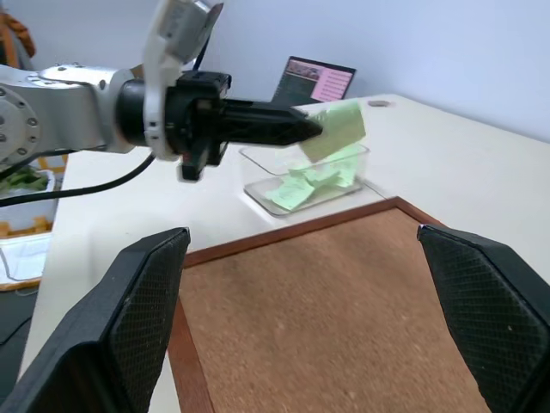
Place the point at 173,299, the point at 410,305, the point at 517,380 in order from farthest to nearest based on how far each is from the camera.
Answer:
the point at 410,305
the point at 173,299
the point at 517,380

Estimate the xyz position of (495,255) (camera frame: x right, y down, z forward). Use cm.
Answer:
(4.9, 1.0, 7.3)

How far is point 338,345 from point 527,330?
0.609 ft

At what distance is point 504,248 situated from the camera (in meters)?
0.075

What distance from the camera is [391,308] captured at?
0.847ft

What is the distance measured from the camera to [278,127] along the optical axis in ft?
0.775

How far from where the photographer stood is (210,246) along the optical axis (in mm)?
347

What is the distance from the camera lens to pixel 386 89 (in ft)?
2.890

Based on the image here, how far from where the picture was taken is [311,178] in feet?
1.413

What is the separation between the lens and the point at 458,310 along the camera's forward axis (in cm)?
8.2

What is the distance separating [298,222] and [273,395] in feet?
0.667

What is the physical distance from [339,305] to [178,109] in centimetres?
18.6

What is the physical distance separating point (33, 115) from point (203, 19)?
0.426 ft

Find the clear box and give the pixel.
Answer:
(257, 190)

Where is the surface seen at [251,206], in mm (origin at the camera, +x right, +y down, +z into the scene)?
(-23, -1, 416)

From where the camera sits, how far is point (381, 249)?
32.2 centimetres

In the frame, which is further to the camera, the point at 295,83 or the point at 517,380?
the point at 295,83

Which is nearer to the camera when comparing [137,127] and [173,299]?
[173,299]

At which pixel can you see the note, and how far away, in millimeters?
(339, 129), 251 millimeters
